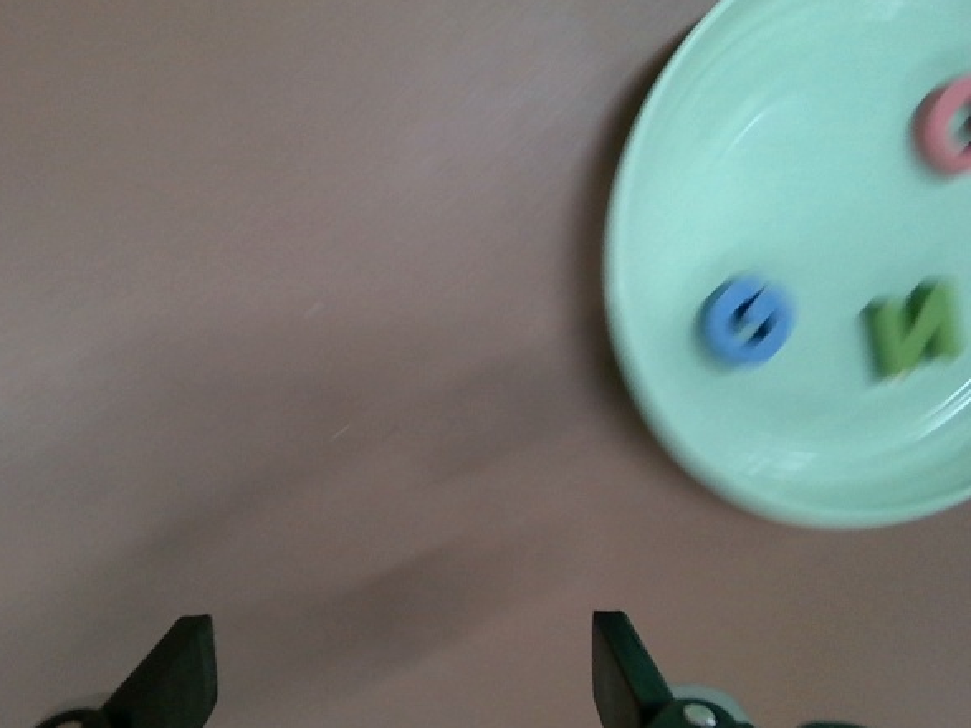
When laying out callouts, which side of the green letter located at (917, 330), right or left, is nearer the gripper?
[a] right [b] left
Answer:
b
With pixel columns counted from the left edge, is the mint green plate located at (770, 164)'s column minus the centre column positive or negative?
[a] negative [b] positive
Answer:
b
